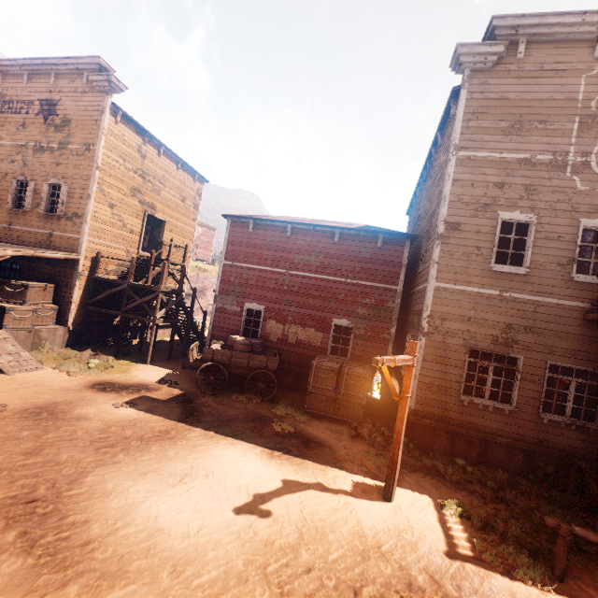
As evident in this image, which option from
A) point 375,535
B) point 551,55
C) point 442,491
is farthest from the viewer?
point 551,55

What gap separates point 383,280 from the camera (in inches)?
478

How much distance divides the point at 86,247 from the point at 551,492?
60.6 ft

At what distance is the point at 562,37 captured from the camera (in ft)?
27.8

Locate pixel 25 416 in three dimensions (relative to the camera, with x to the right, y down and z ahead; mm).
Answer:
(-6552, 2811, 7168)

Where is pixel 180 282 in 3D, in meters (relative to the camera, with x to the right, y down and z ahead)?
(-5.62, -0.78, 14.21)

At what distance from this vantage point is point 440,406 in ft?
28.9

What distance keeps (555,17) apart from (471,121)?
3.27m

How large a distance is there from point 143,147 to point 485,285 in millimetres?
16871

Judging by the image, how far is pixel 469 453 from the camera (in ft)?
28.5

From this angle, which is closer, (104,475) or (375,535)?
(375,535)

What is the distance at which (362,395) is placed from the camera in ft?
33.2

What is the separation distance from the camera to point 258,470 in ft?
21.6

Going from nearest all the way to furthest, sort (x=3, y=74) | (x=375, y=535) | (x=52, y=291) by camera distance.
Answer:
(x=375, y=535) < (x=52, y=291) < (x=3, y=74)

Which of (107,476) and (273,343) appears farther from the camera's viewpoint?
(273,343)

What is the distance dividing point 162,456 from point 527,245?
10883 millimetres

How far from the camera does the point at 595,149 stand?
8.23m

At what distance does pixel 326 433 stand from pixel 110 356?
9.08 meters

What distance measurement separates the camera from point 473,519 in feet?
19.4

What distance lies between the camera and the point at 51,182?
1370 cm

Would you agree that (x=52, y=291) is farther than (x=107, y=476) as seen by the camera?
Yes

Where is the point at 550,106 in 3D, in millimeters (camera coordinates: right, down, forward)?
(7178, -5500, 8523)

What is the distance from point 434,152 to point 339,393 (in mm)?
10444
